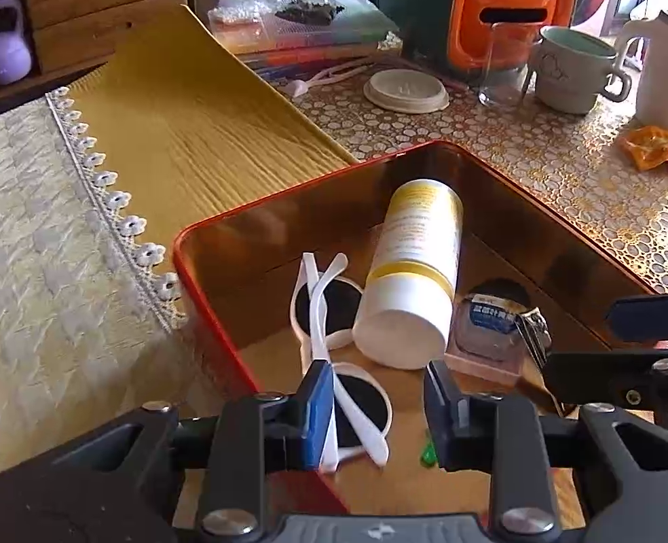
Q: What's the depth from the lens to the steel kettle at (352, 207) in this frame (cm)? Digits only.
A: no steel kettle visible
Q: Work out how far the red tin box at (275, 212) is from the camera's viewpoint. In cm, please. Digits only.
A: 26.6
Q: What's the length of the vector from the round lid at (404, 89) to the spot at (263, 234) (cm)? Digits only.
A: 27.9
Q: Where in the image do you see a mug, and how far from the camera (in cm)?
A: (575, 68), 43.3 centimetres
